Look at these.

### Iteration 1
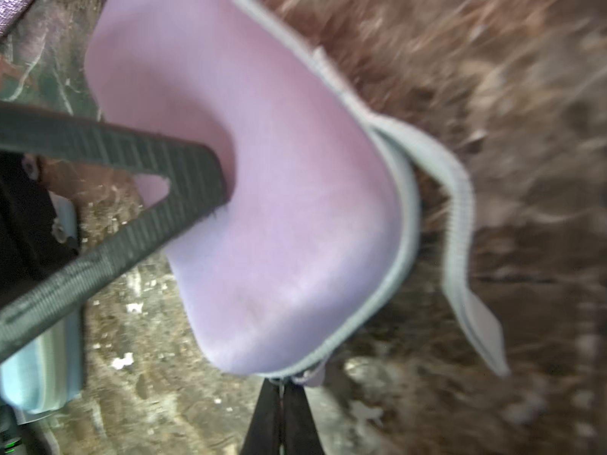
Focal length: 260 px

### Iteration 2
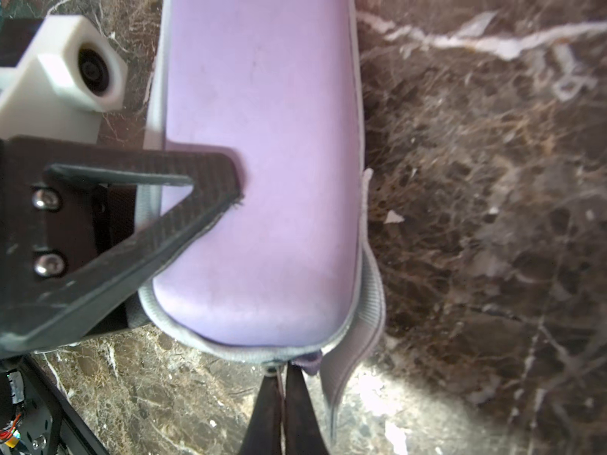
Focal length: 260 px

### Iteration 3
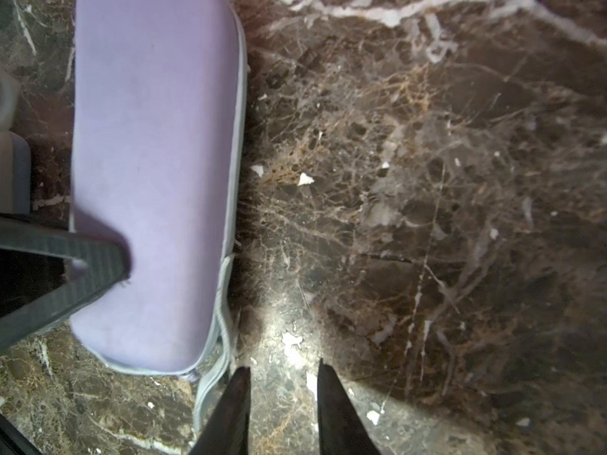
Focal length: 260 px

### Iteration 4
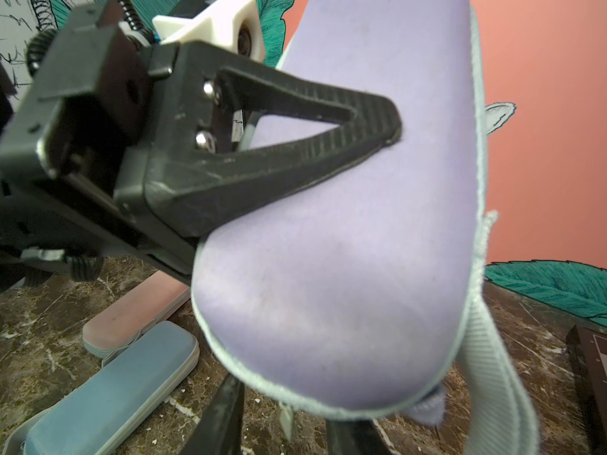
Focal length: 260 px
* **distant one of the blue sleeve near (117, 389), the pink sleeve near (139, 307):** The pink sleeve.
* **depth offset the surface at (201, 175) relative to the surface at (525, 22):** -352 millimetres.
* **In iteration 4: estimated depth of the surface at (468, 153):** 86 millimetres.
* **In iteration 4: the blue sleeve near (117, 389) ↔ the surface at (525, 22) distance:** 712 millimetres.
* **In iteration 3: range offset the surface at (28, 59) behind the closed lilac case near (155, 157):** 100 millimetres.
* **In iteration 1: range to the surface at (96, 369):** 197 millimetres.
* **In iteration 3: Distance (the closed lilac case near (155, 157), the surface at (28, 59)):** 235 millimetres.
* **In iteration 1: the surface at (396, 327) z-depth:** 91 millimetres.
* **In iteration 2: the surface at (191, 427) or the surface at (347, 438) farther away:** The surface at (191, 427).
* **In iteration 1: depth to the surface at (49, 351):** 180 millimetres.
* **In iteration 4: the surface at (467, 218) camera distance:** 76 millimetres.
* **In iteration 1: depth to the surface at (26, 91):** 288 millimetres.
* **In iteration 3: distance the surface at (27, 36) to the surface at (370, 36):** 301 millimetres.
